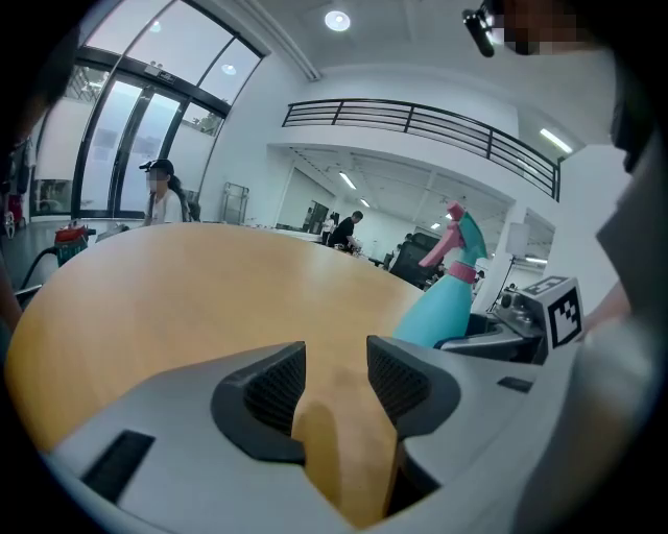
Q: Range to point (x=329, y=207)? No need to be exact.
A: About 642 centimetres.
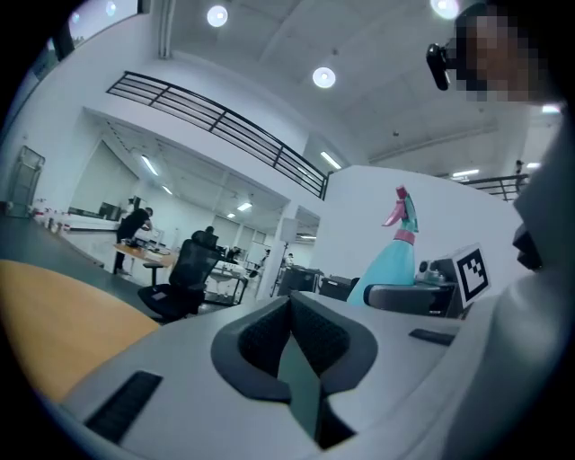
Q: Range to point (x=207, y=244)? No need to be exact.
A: About 135 centimetres.
